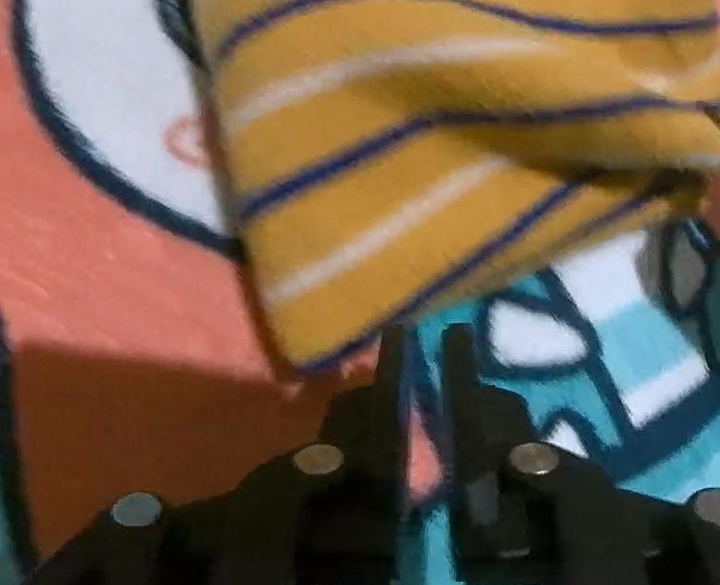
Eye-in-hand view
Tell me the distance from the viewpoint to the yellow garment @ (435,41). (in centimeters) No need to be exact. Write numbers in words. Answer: fourteen centimetres
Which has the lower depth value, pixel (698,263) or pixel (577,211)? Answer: pixel (577,211)
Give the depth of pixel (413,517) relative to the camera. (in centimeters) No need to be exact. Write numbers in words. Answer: eighteen centimetres
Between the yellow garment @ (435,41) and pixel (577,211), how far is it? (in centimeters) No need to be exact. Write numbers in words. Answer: seven centimetres
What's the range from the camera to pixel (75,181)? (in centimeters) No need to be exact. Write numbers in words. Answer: sixteen centimetres
